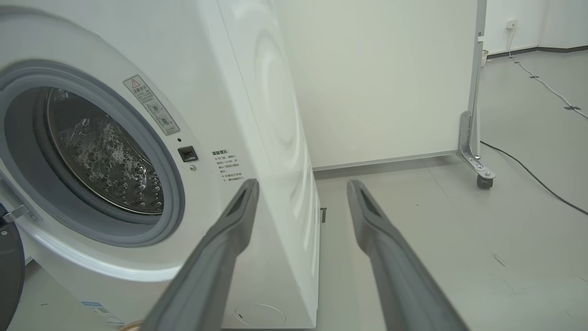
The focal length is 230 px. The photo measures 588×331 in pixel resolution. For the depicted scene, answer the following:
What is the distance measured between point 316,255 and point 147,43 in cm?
59.9

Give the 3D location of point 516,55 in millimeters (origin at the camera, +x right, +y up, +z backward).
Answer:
(2465, 1421, -2371)

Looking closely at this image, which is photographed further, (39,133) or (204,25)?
(39,133)

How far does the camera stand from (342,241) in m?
0.760

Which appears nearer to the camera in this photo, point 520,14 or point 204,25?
point 204,25

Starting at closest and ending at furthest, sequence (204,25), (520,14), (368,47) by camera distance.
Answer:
(204,25) → (368,47) → (520,14)

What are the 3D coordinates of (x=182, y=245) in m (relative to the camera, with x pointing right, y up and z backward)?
(-0.214, -0.119, -0.431)

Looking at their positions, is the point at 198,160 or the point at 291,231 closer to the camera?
the point at 198,160

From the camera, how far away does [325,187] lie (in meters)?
1.041

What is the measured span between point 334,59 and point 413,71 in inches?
11.04

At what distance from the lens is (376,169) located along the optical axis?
42.15 inches

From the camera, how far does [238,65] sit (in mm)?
284

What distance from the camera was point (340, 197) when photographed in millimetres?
955

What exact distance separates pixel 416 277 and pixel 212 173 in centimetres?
29.0

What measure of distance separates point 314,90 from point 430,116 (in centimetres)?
45.4

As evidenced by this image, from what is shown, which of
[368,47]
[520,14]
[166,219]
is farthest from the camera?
[520,14]

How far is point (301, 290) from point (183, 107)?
0.379 m

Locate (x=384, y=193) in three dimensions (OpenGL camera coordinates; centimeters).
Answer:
(36.6, -4.1, -91.2)

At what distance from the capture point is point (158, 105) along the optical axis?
287mm

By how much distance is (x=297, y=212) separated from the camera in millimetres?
503

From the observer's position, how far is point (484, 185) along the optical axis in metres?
0.793

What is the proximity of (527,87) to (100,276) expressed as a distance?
8.278ft

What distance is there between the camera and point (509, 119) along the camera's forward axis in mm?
1198
